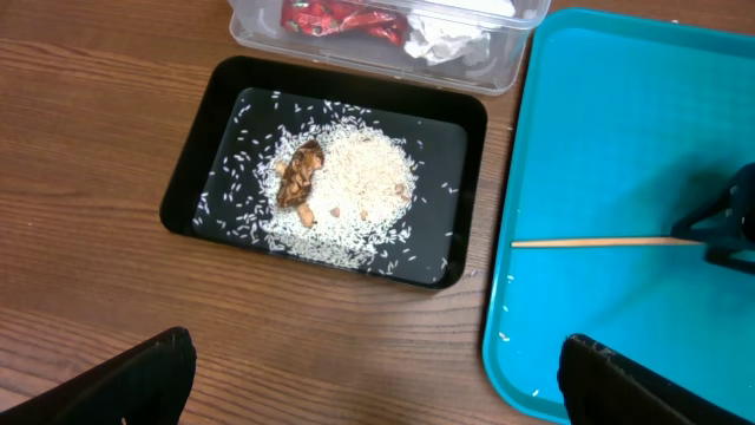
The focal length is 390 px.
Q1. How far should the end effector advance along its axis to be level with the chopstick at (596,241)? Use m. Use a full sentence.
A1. Counting only the direction the gripper points, the chopstick at (596,241) is ahead of the jaw tips by 0.236 m.

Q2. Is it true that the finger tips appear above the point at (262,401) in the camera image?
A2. Yes.

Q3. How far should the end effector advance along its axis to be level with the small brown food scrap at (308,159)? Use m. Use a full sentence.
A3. Counting only the direction the gripper points, the small brown food scrap at (308,159) is ahead of the jaw tips by 0.282 m.

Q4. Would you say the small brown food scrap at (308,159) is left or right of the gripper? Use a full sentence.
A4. Measured against the claw, the small brown food scrap at (308,159) lies left.

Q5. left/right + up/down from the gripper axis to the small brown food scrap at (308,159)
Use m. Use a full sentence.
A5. It's 0.067 m to the left and 0.043 m down in the gripper's frame.

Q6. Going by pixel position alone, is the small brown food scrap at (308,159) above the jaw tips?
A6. Yes.

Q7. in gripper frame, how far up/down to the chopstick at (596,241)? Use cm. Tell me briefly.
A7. You'd move 10.6 cm down.

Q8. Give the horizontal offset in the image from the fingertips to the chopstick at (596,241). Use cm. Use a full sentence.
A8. I need to move sideways to line up with the chopstick at (596,241), and the move is 20.2 cm to the right.

